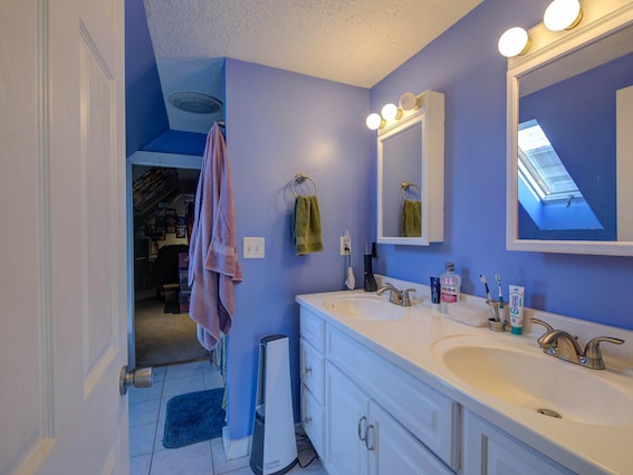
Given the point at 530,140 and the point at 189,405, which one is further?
the point at 189,405

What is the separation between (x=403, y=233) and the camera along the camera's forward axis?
5.76ft

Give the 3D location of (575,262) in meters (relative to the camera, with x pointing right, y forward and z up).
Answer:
(0.89, 1.02, -0.08)

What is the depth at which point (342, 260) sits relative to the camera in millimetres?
2101

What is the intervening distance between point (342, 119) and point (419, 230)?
994 millimetres

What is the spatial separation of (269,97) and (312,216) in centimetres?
79

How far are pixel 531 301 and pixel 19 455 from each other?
1.41 m

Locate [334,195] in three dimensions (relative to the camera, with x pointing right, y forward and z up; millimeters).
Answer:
(126, 2071, 293)

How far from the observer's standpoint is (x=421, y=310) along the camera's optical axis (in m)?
1.52

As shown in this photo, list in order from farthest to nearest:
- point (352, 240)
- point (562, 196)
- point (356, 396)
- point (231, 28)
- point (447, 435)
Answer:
point (352, 240), point (231, 28), point (356, 396), point (562, 196), point (447, 435)

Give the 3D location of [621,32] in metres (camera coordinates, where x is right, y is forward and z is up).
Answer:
(0.92, 0.89, 0.61)

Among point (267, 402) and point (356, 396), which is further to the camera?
point (267, 402)

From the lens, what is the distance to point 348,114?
6.94 feet

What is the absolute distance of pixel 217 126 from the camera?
1.78 meters

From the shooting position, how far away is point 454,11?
1.40 metres

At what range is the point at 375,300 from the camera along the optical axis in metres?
1.79

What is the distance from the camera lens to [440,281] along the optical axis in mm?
1454

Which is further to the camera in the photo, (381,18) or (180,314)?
(180,314)

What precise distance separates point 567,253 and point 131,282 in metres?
3.10

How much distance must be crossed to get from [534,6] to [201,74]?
1834 millimetres

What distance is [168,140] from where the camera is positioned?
3000 mm

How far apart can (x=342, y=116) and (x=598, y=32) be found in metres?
1.38

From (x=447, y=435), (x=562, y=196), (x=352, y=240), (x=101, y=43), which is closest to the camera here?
(x=101, y=43)
